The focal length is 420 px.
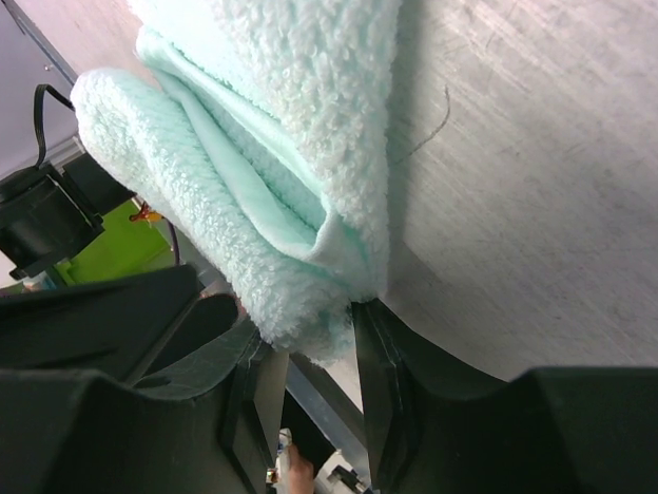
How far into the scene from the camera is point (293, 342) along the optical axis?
0.113 meters

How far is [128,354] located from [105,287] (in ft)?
0.085

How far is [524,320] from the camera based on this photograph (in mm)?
93

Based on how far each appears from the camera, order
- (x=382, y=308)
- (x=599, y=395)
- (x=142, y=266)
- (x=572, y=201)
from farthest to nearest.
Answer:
(x=142, y=266) → (x=382, y=308) → (x=572, y=201) → (x=599, y=395)

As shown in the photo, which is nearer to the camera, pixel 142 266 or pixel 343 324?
pixel 343 324

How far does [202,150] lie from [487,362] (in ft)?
0.344

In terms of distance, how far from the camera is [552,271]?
0.078 meters

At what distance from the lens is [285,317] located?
0.108 metres

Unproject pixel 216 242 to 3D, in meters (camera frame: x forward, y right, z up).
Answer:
(0.117, -0.032, 0.001)

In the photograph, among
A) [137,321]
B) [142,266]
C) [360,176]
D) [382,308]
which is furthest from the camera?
[142,266]

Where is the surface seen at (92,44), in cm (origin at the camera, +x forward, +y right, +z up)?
(27.4, -15.9, 13.6)

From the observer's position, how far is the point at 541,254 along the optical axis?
0.077 metres

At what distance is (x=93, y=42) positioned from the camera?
0.883 feet

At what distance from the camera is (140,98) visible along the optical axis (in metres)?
0.127

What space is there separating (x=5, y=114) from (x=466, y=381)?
0.786 m

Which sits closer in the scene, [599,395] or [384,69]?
[599,395]

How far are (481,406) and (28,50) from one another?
2.447ft

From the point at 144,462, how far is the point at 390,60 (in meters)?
0.069

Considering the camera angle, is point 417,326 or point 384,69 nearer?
point 384,69

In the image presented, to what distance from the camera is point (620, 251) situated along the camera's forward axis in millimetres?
64

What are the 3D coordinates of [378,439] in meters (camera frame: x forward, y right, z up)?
(0.098, 0.012, -0.046)

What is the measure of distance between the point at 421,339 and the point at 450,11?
67mm

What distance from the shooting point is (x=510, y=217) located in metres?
0.078
